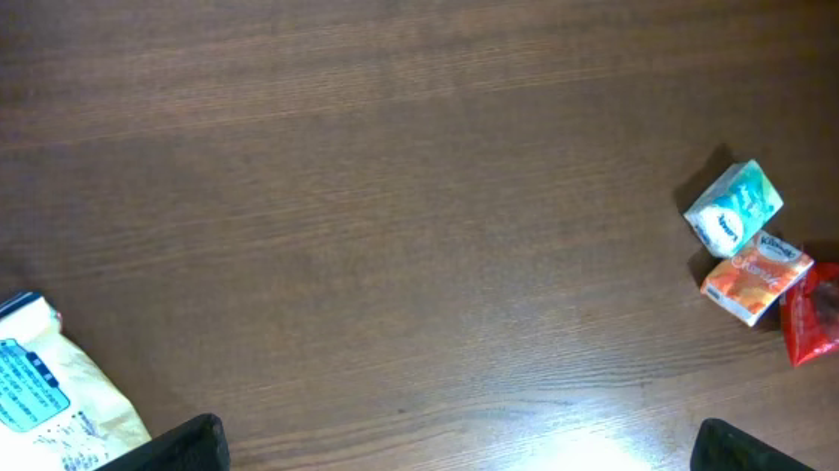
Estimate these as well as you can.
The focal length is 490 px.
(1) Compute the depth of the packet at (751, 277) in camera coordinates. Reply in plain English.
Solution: Its depth is about 41.4 cm.
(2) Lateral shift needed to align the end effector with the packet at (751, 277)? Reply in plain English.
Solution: About 25.2 cm right.
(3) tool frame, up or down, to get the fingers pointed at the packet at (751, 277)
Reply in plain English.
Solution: The gripper should go down.
